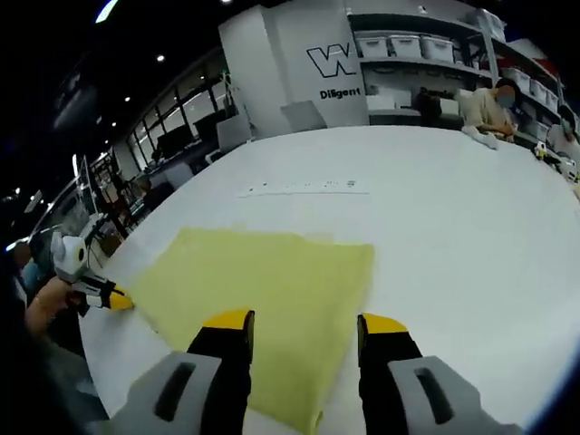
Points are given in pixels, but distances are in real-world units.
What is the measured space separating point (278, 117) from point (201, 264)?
233.5 cm

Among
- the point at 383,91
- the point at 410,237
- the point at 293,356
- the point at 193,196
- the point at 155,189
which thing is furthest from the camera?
the point at 155,189

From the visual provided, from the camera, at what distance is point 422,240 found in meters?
0.206

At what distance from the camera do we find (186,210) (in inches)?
18.45

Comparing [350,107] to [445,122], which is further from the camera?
[350,107]

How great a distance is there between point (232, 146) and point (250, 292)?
7.340 feet

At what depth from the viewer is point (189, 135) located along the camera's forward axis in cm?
244.9

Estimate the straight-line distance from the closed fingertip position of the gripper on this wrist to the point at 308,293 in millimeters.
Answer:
65

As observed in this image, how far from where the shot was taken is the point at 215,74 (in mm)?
2494

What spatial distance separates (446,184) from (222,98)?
384.2 centimetres

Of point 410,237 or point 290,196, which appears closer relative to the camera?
point 410,237

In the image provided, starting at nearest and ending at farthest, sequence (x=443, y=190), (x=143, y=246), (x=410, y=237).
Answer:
(x=410, y=237) < (x=443, y=190) < (x=143, y=246)

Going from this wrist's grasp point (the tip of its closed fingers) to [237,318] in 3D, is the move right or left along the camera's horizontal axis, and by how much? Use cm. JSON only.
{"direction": "left", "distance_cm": 4.5}

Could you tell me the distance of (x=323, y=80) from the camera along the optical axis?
1.884m

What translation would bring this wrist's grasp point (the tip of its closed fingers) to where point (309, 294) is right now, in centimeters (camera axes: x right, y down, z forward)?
(-0.2, 1.5, 6.1)

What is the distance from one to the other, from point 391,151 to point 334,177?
210mm

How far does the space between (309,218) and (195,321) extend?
0.220 metres

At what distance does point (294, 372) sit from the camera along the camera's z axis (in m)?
0.127

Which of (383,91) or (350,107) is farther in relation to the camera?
(350,107)

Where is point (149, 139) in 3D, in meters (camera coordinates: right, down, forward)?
(-4.320, -2.528, 3.779)

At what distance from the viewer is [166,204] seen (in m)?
0.587

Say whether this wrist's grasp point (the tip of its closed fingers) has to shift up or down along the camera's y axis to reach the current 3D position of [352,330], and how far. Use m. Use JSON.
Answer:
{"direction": "down", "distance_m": 0.037}

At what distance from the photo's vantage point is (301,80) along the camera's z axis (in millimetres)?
1942

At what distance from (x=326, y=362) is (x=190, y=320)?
16.8 centimetres

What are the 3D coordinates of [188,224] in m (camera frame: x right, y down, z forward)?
(-0.264, -0.007, 0.395)

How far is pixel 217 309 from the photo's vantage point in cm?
19.5

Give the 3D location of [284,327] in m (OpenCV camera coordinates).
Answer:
(-0.016, 0.096, 0.165)
